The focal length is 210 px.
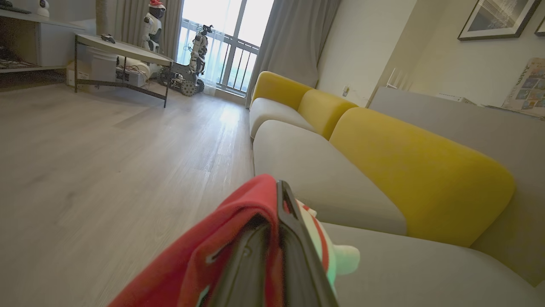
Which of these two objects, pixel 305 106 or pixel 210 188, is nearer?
pixel 210 188

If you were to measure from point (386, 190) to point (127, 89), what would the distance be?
2.73 metres

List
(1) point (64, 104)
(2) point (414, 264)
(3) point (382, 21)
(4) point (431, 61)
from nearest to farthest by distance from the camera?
(2) point (414, 264) → (1) point (64, 104) → (4) point (431, 61) → (3) point (382, 21)

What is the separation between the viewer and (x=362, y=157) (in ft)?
4.27

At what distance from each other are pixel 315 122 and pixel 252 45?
2216mm

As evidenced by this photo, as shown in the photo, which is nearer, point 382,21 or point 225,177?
point 225,177

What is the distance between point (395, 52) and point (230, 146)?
1.67m

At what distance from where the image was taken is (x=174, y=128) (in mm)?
1795

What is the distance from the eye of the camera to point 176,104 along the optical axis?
248.0cm

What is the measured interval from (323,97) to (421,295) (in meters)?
1.94

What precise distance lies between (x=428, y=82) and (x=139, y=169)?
2249mm

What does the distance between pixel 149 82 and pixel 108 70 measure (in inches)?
41.70

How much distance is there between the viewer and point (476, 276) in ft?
1.88

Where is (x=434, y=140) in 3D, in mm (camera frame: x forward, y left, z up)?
(939, -734, 55)

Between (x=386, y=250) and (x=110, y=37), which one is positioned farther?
(x=110, y=37)

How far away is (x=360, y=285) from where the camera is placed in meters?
0.40

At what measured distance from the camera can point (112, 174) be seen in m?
1.02

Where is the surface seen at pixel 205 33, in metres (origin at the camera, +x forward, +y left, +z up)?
(2.948, 0.928, 1.673)

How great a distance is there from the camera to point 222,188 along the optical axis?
1.22m

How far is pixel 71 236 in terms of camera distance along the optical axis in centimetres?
67.6

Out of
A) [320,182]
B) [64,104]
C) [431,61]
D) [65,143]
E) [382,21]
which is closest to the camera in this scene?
[320,182]

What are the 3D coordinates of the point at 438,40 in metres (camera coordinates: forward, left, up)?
(1.774, -1.438, 0.963)

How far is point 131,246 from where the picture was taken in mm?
716
